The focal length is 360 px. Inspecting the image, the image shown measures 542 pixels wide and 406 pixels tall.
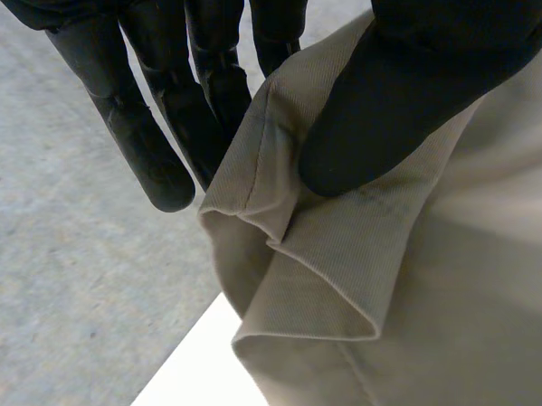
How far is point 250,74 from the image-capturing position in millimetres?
591

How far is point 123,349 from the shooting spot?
471 millimetres

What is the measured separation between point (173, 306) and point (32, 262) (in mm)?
188

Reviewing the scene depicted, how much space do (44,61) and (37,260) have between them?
26.4 centimetres

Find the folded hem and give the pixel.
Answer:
(318,275)

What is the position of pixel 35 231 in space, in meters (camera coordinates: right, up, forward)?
(-0.298, -0.037, 0.441)

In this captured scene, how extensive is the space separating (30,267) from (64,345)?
0.358ft

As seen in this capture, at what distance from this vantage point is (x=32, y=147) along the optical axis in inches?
17.67

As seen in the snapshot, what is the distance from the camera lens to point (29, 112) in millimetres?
451

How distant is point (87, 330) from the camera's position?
0.455 meters

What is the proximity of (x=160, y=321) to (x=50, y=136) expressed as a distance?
289 mm

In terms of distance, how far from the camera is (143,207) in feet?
1.638

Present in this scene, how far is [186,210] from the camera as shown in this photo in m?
0.525

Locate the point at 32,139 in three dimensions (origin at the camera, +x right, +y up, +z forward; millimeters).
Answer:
(-308, 82, 450)

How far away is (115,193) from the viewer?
1.593 ft
